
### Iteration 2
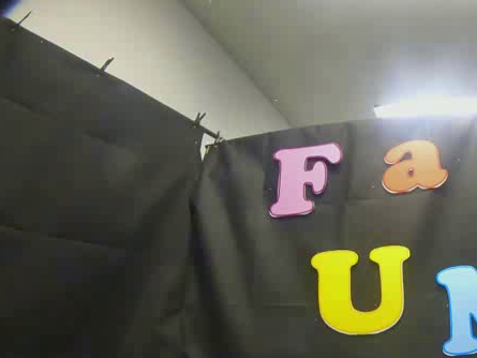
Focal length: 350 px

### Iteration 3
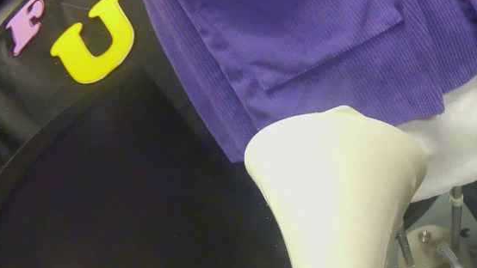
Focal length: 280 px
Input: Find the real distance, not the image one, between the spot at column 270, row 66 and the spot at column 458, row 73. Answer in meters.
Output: 0.16
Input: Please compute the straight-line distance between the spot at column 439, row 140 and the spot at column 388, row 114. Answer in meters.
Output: 0.07
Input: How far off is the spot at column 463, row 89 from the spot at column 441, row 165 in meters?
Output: 0.10
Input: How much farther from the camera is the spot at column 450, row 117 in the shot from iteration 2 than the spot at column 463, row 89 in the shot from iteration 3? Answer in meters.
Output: 0.97
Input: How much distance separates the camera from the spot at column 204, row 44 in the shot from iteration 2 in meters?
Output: 2.32
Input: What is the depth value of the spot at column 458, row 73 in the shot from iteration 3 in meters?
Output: 0.19
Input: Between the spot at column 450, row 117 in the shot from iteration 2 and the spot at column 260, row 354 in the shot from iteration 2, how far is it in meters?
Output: 1.19
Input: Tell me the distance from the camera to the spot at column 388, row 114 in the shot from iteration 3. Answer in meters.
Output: 0.22
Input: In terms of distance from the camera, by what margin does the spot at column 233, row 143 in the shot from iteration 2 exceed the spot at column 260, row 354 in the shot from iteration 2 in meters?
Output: 0.52
